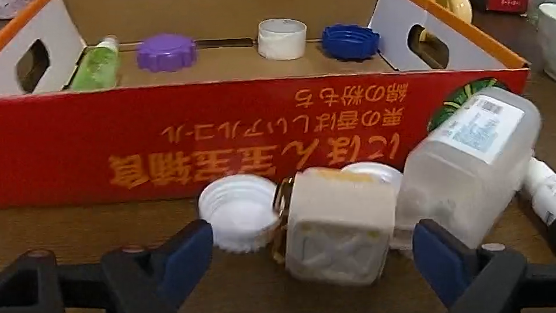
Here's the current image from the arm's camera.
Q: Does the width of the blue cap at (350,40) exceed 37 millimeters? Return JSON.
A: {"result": true}
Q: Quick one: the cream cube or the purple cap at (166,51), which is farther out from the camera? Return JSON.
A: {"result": "purple cap"}
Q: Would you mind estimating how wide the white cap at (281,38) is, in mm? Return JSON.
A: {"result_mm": 45}
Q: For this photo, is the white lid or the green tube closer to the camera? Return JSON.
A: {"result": "white lid"}
